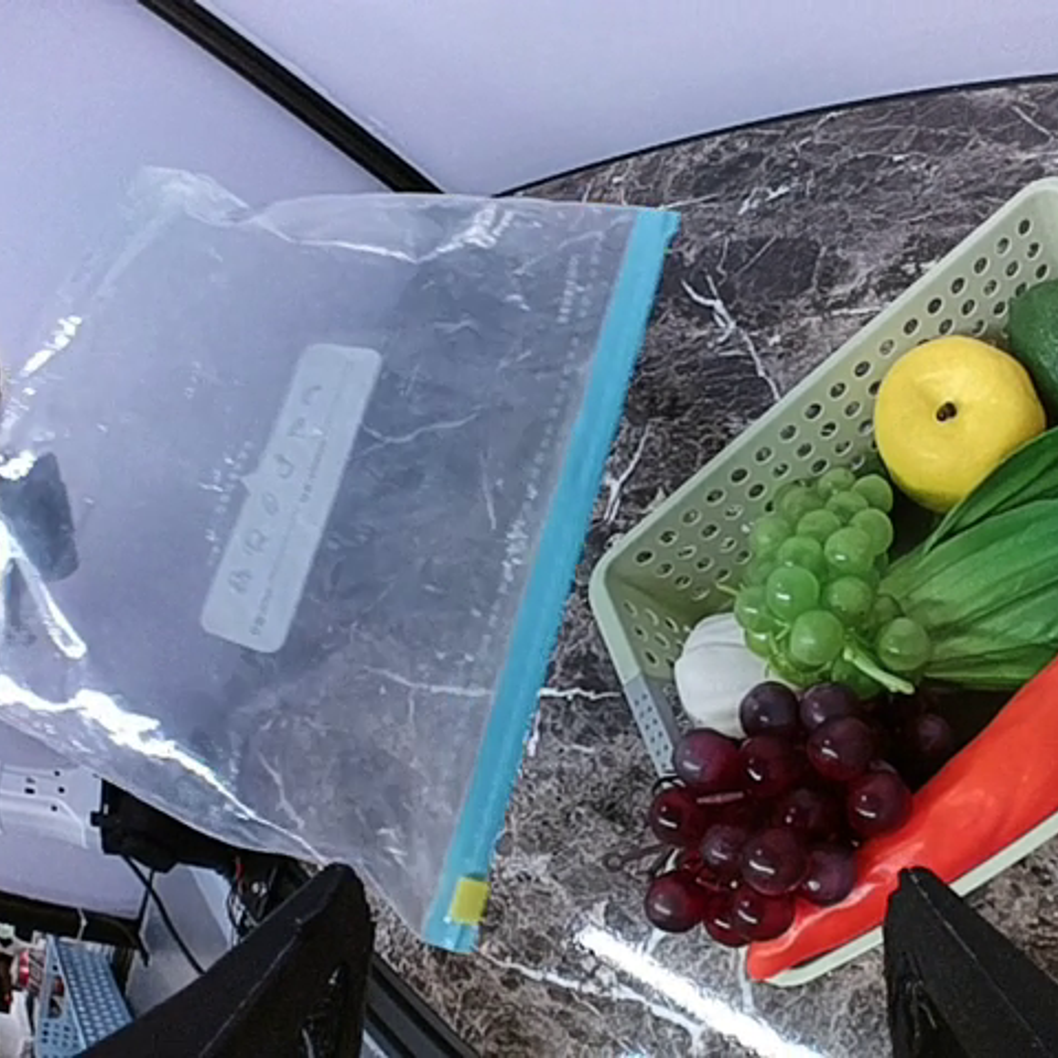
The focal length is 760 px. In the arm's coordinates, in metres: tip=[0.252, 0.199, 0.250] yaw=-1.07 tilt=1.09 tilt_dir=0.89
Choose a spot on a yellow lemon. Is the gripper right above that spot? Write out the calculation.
Yellow lemon: pixel (957, 402)
Spot straight below the gripper: (980, 891)
Gap right in the picture ≈ 0.041 m (measured parallel to the ground, though from here the point appears left of the landing spot)
Gap up in the picture ≈ 0.183 m
Picture right, in the arm's axes = (cos(yaw), sin(yaw)) = (cos(-1.07), sin(-1.07)) = (0.480, -0.877)
Picture up, in the arm's axes = (-sin(yaw), cos(yaw)) = (0.877, 0.480)
Move = gap right · picture right + gap up · picture up = 0.041 · (0.480, -0.877) + 0.183 · (0.877, 0.480) = (0.180, 0.052) m
Goal = tip + move = (0.252, 0.199) + (0.180, 0.052) = (0.432, 0.251) m
Length of the move = √(0.180² + 0.052²) = 0.187 m
Lined up (within 0.02 m)? 0.187 ≥ 0.02, so no
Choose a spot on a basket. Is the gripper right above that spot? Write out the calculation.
Basket: pixel (657, 578)
Spot straight below the gripper: (980, 891)
Gap right in the picture ≈ -0.121 m
Gap up in the picture ≈ 0.162 m
Picture right, in the arm's axes = (cos(yaw), sin(yaw)) = (cos(-1.07), sin(-1.07)) = (0.480, -0.877)
Picture up, in the arm's axes = (-sin(yaw), cos(yaw)) = (0.877, 0.480)
Move = gap right · picture right + gap up · picture up = -0.121 · (0.480, -0.877) + 0.162 · (0.877, 0.480) = (0.084, 0.184) m
Goal = tip + move = (0.252, 0.199) + (0.084, 0.184) = (0.336, 0.383) m
Length of the move = √(0.084² + 0.184²) = 0.202 m
Lined up (within 0.02 m)? 0.202 ≥ 0.02, so no
